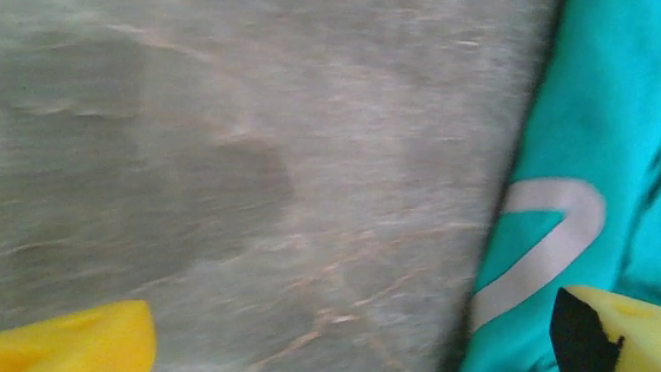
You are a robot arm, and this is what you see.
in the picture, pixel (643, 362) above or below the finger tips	Below.
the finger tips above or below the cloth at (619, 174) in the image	Below.
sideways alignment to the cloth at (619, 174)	Right 4.0in.
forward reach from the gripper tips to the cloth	3.3in.
